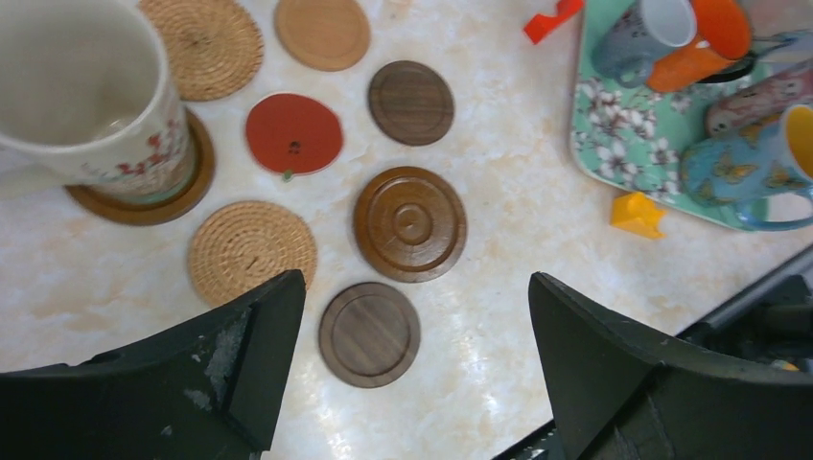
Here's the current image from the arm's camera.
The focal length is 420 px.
After the wrist spins the camera 360 degrees about its viewing axis, where does the cream mug appear, left or right?
Left.
Which side of the image centre has room free of the cream mug, right or left?
Right.
